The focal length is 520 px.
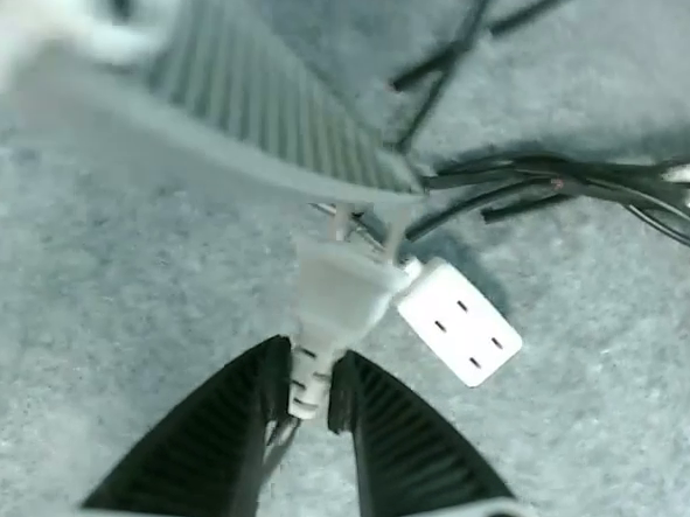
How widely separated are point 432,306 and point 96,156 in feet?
0.454

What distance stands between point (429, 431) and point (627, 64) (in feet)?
0.643

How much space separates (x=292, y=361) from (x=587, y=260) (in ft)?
0.537

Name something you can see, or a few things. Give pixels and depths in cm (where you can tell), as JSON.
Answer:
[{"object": "white moulded two-prong plug", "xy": [333, 298]}, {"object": "white rectangular outlet socket", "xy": [458, 323], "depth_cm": 20.8}, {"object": "blurred grey ribbed blade", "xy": [277, 106]}, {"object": "grey carpet", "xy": [103, 328], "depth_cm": 20.6}]

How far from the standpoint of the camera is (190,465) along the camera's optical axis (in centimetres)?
8.7

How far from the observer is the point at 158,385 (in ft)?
0.698

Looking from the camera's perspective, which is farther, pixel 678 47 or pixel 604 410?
pixel 604 410

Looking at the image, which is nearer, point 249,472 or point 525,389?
point 249,472

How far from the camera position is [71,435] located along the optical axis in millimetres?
211

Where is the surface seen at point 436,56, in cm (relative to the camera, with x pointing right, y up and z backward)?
(3.6, 7.9, -20.7)

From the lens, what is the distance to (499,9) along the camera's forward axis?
0.208 m

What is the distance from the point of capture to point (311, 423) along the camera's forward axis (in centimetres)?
22.5

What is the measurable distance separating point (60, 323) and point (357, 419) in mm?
149

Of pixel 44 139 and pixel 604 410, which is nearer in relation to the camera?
pixel 44 139

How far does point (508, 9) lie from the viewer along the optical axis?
0.209m

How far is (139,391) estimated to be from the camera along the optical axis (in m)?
0.212

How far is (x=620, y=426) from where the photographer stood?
9.73 inches

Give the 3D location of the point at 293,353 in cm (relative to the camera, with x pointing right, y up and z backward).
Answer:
(-1.2, -2.2, -12.0)
